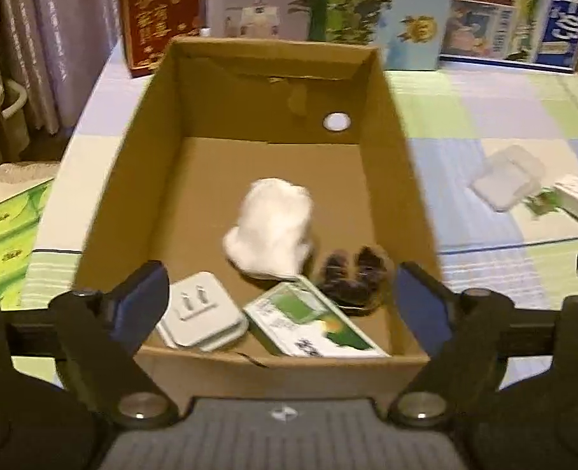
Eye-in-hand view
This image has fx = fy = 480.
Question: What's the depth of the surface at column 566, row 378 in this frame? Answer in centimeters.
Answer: 6.3

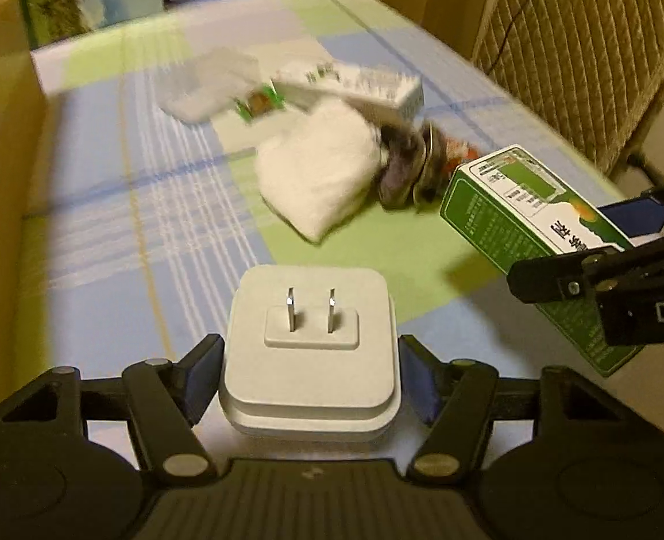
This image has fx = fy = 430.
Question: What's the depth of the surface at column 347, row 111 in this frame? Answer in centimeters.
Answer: 26.8

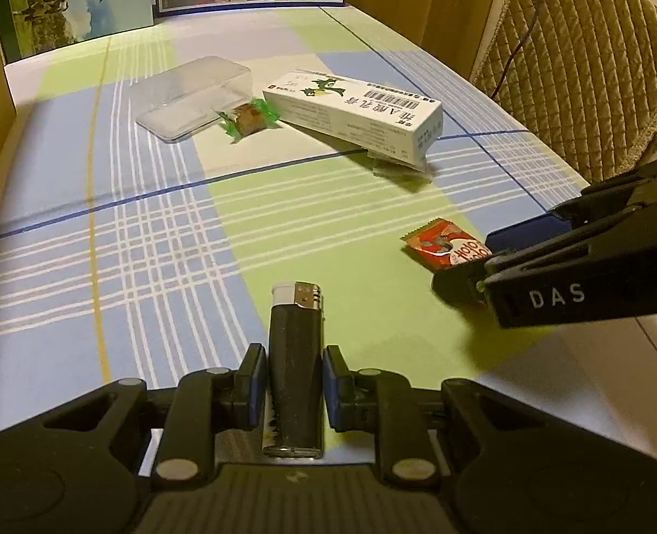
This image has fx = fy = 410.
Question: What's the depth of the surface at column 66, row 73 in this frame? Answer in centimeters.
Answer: 31.9

